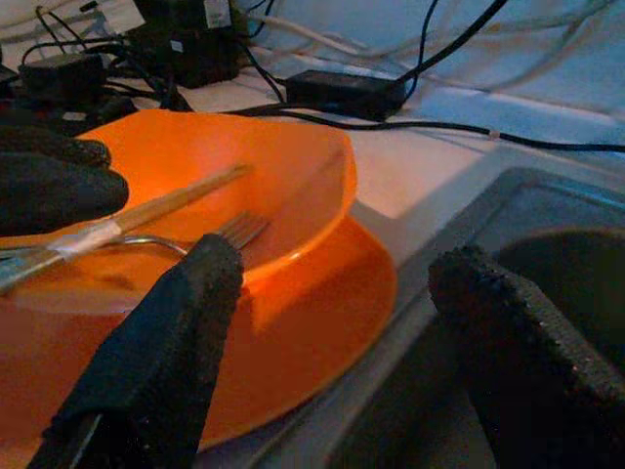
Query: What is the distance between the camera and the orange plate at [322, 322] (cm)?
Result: It's roughly 18.4 cm from the lens.
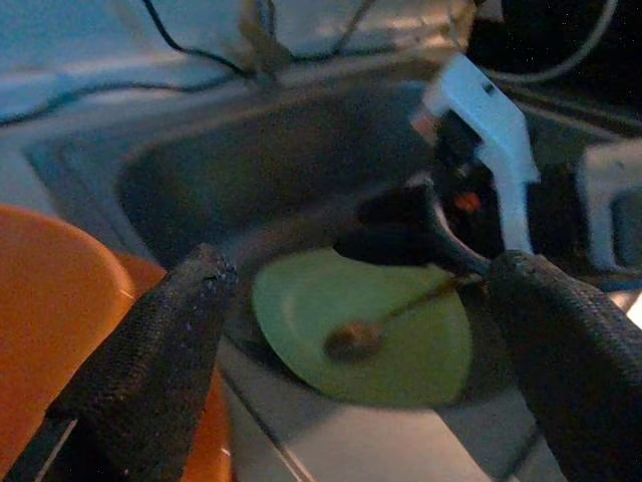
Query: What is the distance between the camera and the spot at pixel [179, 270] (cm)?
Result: It's roughly 8.6 cm from the lens.
